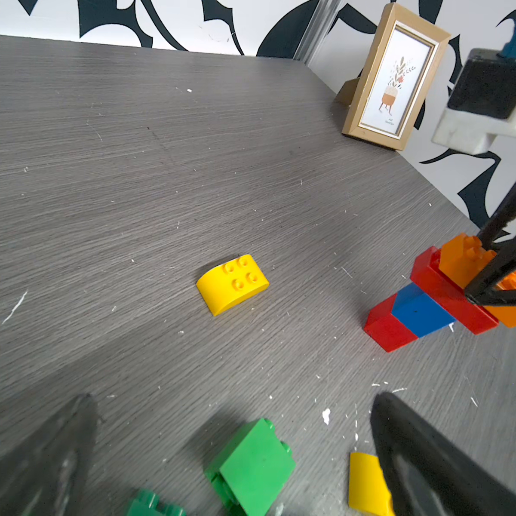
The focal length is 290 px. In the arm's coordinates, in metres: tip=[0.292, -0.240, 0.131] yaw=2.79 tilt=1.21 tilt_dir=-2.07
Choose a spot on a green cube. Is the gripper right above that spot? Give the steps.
Green cube: at (248, 474)
Where the gripper would land: (163, 459)
Gap right in the image ≈ 0.044 m
Gap up in the image ≈ -0.009 m
Image right, in the arm's axes = (cos(yaw), sin(yaw)) = (cos(2.79), sin(2.79)) = (-0.939, 0.344)
Image up, in the arm's axes = (-sin(yaw), cos(yaw)) = (-0.344, -0.939)
Move = gap right * image right + gap up * image up = 0.044 * (-0.939, 0.344) + (-0.009) * (-0.344, -0.939) = (-0.038, 0.024) m
Target = tip + move = (0.292, -0.240) + (-0.038, 0.024) = (0.254, -0.216) m
Distance to move = sqrt((-0.038)^2 + 0.024^2) = 0.045 m
Lined up (within 0.02 m)? 0.045 >= 0.02, so no
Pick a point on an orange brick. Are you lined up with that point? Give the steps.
Orange brick: at (463, 256)
Where the gripper would land: (163, 459)
Gap right in the image ≈ 0.185 m
Gap up in the image ≈ 0.111 m
Image right, in the arm's axes = (cos(yaw), sin(yaw)) = (cos(2.79), sin(2.79)) = (-0.939, 0.344)
Image up, in the arm's axes = (-sin(yaw), cos(yaw)) = (-0.344, -0.939)
Move = gap right * image right + gap up * image up = 0.185 * (-0.939, 0.344) + 0.111 * (-0.344, -0.939) = (-0.212, -0.041) m
Target = tip + move = (0.292, -0.240) + (-0.212, -0.041) = (0.080, -0.281) m
Distance to move = sqrt((-0.212)^2 + (-0.041)^2) = 0.216 m
Lined up (within 0.02 m)? 0.216 >= 0.02, so no
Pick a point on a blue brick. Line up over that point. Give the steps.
Blue brick: at (417, 310)
Where the gripper would land: (163, 459)
Gap right in the image ≈ 0.194 m
Gap up in the image ≈ 0.100 m
Image right, in the arm's axes = (cos(yaw), sin(yaw)) = (cos(2.79), sin(2.79)) = (-0.939, 0.344)
Image up, in the arm's axes = (-sin(yaw), cos(yaw)) = (-0.344, -0.939)
Move = gap right * image right + gap up * image up = 0.194 * (-0.939, 0.344) + 0.100 * (-0.344, -0.939) = (-0.217, -0.027) m
Target = tip + move = (0.292, -0.240) + (-0.217, -0.027) = (0.075, -0.267) m
Distance to move = sqrt((-0.217)^2 + (-0.027)^2) = 0.219 m
Lined up already (within 0.02 m)? 0.219 >= 0.02, so no
